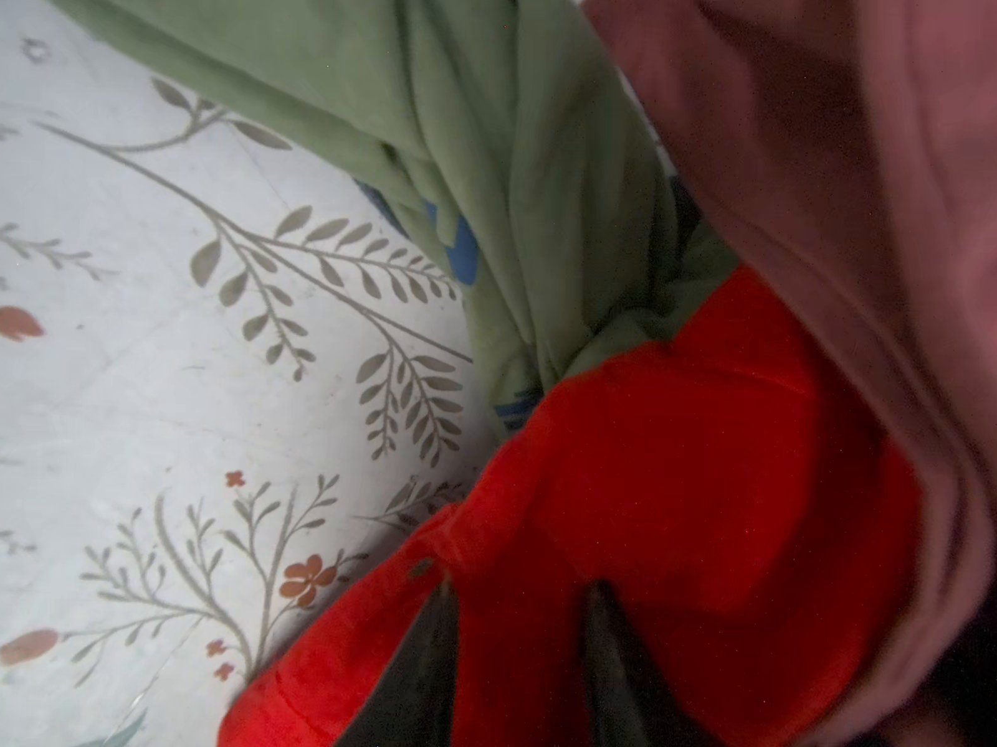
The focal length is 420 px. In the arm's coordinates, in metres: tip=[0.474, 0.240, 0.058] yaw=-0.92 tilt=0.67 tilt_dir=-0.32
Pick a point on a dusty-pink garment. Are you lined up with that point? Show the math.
Dusty-pink garment: at (903, 146)
Spot straight below the gripper: (519, 603)
Error right in the image: about 0.022 m
Error up in the image: about 0.080 m
Image right, in the arm's axes = (cos(yaw), sin(yaw)) = (cos(-0.92), sin(-0.92)) = (0.606, -0.796)
Image up, in the arm's axes = (-sin(yaw), cos(yaw)) = (0.796, 0.606)
Move = error right * image right + error up * image up = 0.022 * (0.606, -0.796) + 0.080 * (0.796, 0.606) = (0.077, 0.031) m
New position = tip + move = (0.474, 0.240) + (0.077, 0.031) = (0.551, 0.271) m
Length of the move = sqrt(0.077^2 + 0.031^2) = 0.083 m
Lined up (within 0.02 m)? 0.083 >= 0.02, so no
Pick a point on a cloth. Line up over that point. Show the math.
Cloth: at (467, 104)
Spot straight below the gripper: (519, 603)
Error right in the image: about -0.008 m
Error up in the image: about 0.100 m
Image right, in the arm's axes = (cos(yaw), sin(yaw)) = (cos(-0.92), sin(-0.92)) = (0.606, -0.796)
Image up, in the arm's axes = (-sin(yaw), cos(yaw)) = (0.796, 0.606)
Move = error right * image right + error up * image up = -0.008 * (0.606, -0.796) + 0.100 * (0.796, 0.606) = (0.075, 0.067) m
New position = tip + move = (0.474, 0.240) + (0.075, 0.067) = (0.549, 0.307) m
Length of the move = sqrt(0.075^2 + 0.067^2) = 0.101 m
Lined up already (within 0.02 m)? 0.101 >= 0.02, so no
